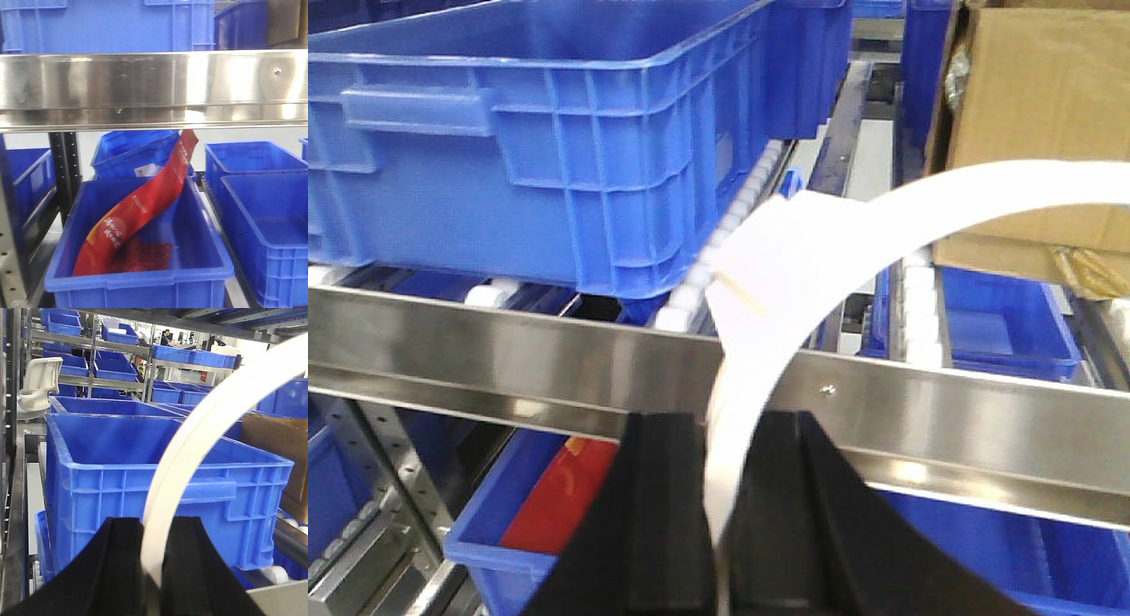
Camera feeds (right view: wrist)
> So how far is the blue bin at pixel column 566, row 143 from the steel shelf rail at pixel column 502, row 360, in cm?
15.4 cm.
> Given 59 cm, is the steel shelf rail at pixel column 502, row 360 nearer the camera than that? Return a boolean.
True
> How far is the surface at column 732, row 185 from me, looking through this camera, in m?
0.626 m.
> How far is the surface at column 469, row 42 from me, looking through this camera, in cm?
70.3 cm.
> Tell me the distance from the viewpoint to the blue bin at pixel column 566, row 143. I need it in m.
0.412 m.
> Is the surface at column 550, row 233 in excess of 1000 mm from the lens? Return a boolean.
False
